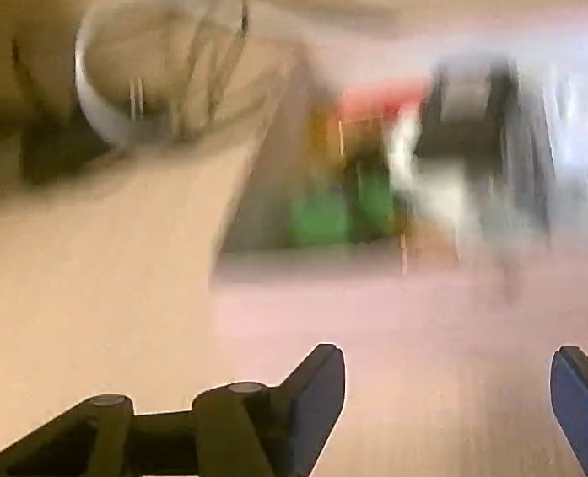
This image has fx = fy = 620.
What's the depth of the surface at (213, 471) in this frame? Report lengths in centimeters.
around 7.6 centimeters
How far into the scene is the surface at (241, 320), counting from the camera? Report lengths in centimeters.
around 25.6 centimeters
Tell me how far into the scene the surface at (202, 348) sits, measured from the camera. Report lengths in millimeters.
around 304 millimeters
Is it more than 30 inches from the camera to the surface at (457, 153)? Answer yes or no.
no
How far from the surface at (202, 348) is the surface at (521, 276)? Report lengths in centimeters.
around 16.0 centimeters
